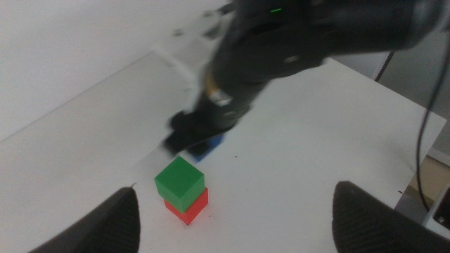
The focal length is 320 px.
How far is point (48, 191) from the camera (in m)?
0.546
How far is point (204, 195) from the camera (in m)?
0.496
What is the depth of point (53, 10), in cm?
54.1
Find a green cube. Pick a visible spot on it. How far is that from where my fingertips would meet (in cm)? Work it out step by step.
Where the fingertips would meet: at (238, 204), depth ≈ 11.9 cm
Green cube: at (180, 180), depth ≈ 44.4 cm
Forward = object depth - fingertip depth = 44.4 - 11.9 = 32.5 cm
Right of the fingertips ≈ -7.1 cm
Down from the fingertips ≈ 4.4 cm
Straight-line distance = √(forward² + right² + down²) = √(32.5² + (-7.1)² + 4.4²) = 33.6 cm
